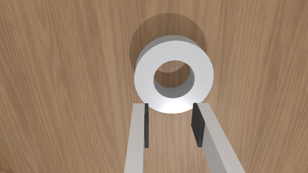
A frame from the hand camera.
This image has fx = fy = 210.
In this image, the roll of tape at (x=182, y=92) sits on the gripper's right.
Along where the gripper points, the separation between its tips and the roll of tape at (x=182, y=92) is 7 centimetres.
